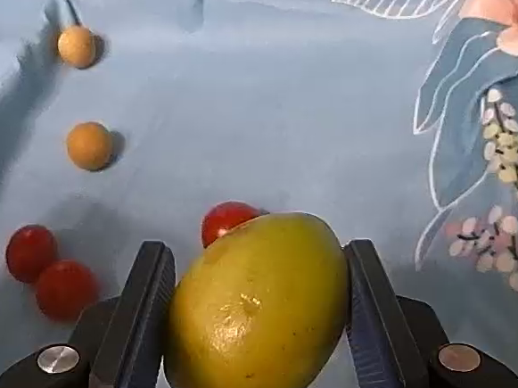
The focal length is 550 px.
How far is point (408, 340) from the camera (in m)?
0.08
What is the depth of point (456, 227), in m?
0.22
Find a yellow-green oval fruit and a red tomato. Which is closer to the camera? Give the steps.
Yellow-green oval fruit: at (262, 301), depth: about 9.5 cm
Red tomato: at (29, 249), depth: about 23.9 cm
Depths: 9.5 < 23.9
Closer to the camera: yellow-green oval fruit
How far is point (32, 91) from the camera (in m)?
0.33
